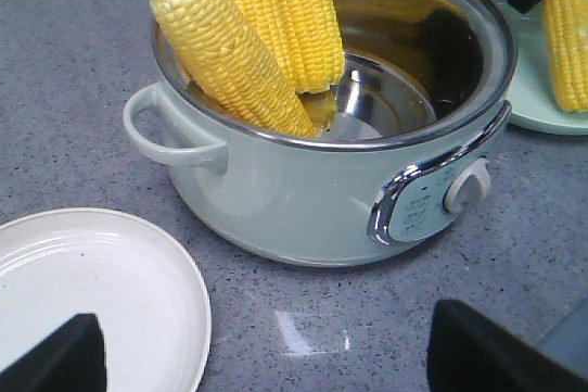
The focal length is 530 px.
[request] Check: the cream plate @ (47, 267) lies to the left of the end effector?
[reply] Yes.
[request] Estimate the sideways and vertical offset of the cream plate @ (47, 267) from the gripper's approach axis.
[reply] 15.2 centimetres to the left / 11.1 centimetres down.
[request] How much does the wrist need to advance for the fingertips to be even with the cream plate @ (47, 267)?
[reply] Around 24.3 centimetres.
